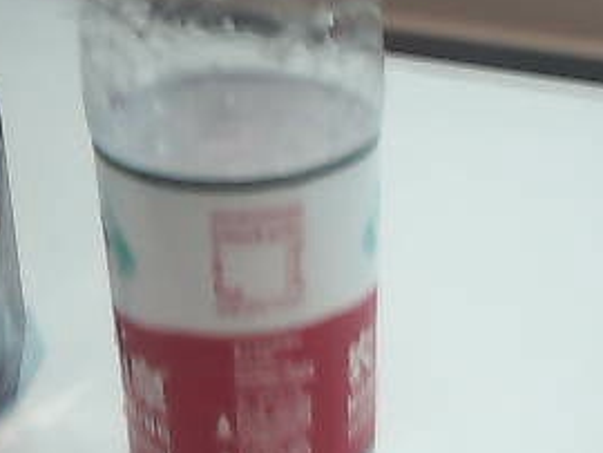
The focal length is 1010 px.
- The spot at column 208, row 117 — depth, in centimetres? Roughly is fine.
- About 20 centimetres.
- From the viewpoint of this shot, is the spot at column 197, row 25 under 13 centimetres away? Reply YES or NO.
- NO
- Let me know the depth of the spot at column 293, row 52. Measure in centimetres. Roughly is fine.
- Estimated at 20 centimetres.
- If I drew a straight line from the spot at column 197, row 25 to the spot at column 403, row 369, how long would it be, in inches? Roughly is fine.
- Somewhere around 8 inches.
